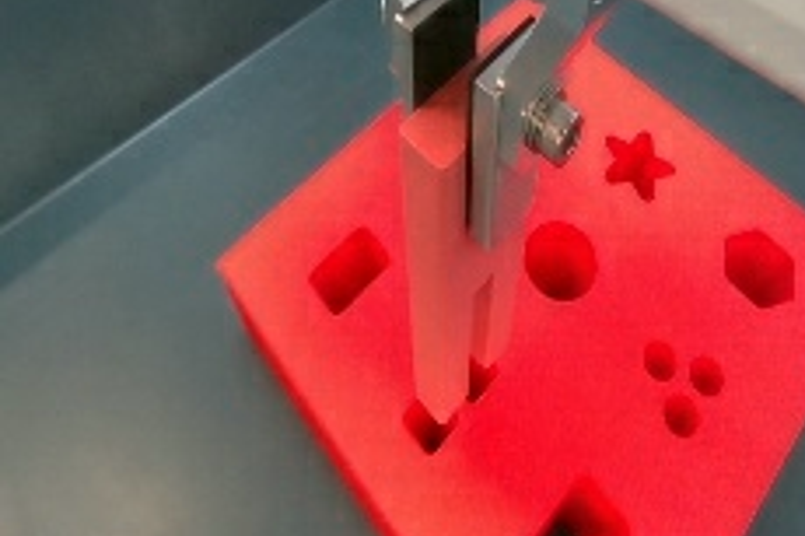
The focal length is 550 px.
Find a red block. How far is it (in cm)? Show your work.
Location: (680, 320)
Edge pixels: (386, 533), (774, 190)
Size in pixels = sqrt((774 - 386)^2 + (533 - 190)^2) = 518 px
Actual size ≈ 23.0 cm
Distance from the camera = focal length * actual size / size in pixels = 550 * 23.0 / 518 = 24.4 cm
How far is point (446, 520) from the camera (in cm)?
21.2
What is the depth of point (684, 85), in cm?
38.2
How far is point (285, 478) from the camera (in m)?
0.27
